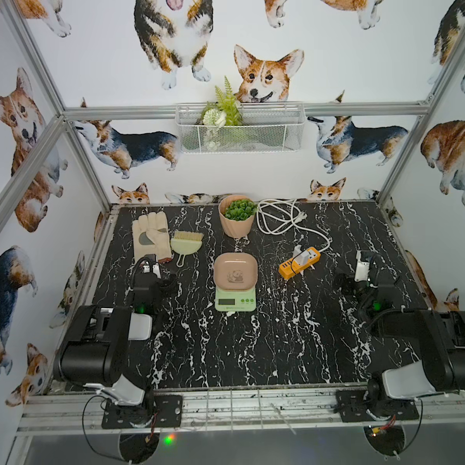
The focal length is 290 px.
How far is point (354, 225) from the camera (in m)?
1.170
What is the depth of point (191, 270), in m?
1.037
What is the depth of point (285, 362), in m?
0.833
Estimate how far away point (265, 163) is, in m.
1.142
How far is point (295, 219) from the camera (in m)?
1.175
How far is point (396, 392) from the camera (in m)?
0.620
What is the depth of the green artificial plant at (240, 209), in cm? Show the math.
Edges: (226, 216), (254, 202)
Physical size ≈ 11.4 cm
Size in pixels = sqrt((254 - 226)^2 + (216 - 202)^2) = 31 px
Depth = focal length * physical size / size in pixels = 290 * 11.4 / 31 = 106.6 cm
